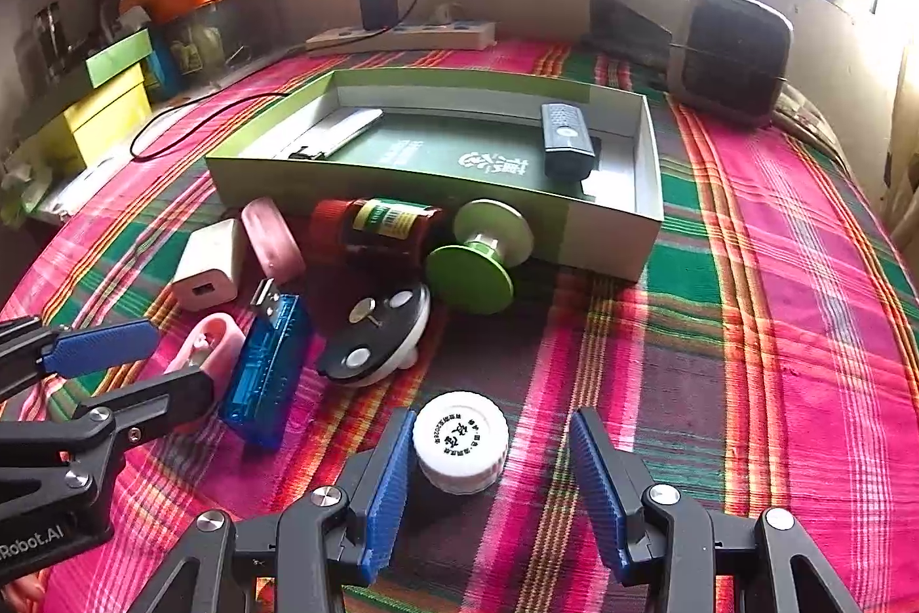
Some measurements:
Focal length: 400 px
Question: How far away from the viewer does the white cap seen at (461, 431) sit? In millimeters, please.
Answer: 107 mm

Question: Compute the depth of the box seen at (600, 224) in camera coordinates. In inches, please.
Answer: 5.9 in

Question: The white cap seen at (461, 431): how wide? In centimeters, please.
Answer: 2.6 cm

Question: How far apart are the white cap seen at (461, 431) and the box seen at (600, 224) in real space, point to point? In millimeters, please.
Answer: 95 mm

